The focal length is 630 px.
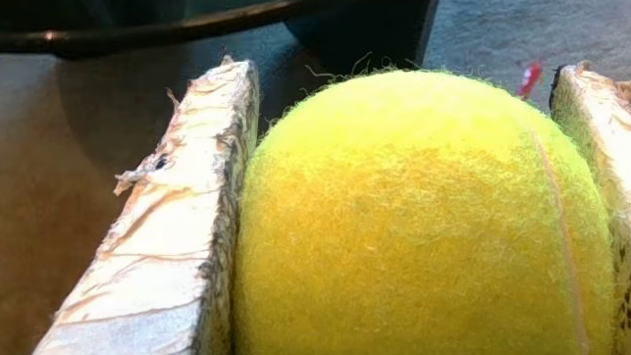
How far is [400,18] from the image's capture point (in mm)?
727

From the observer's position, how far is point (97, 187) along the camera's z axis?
2.890 feet

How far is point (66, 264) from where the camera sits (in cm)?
82.8

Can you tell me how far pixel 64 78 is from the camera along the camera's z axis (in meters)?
0.99

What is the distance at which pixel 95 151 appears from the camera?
0.91 m

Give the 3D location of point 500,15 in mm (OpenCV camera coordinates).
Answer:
(292, -257, 961)

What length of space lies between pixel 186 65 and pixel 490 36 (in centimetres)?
47.2

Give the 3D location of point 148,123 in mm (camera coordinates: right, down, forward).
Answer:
(-244, -81, 928)

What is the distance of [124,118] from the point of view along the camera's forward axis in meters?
0.94

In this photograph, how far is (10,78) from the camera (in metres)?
1.00

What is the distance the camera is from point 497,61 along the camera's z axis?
0.92 m
